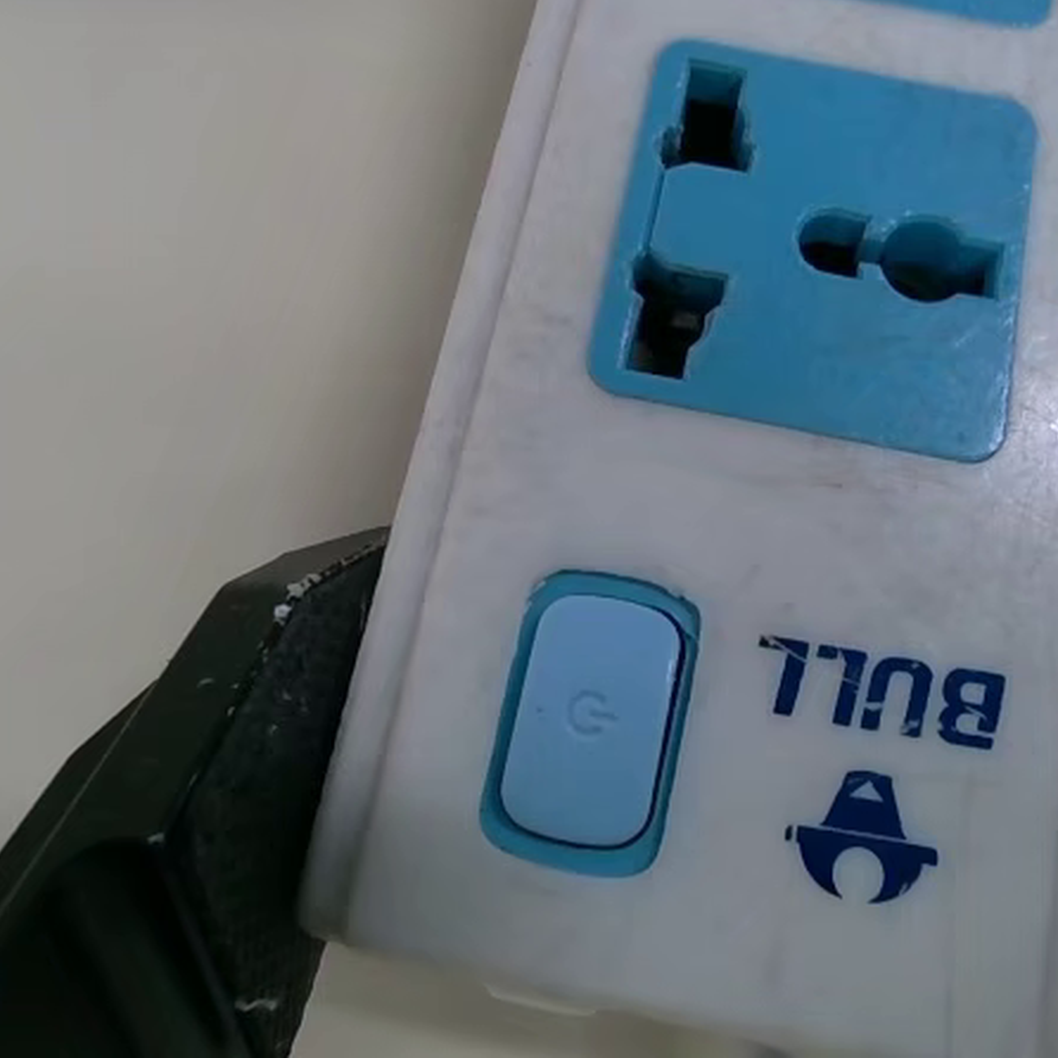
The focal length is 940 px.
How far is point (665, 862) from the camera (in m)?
0.069
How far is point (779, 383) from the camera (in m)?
0.077
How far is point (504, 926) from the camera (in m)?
0.069
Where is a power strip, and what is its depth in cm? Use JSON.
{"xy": [734, 703], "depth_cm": 7.1}
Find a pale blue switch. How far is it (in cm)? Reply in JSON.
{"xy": [601, 667], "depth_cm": 7.2}
